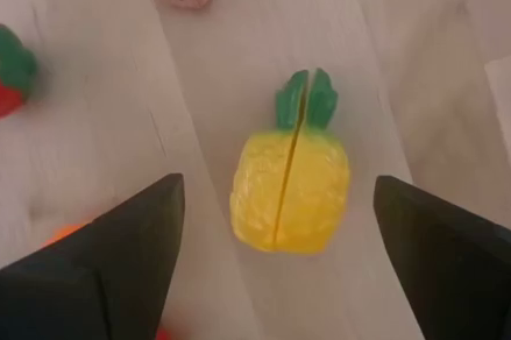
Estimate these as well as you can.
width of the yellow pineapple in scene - 4.5 centimeters
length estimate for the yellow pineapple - 7.5 centimeters
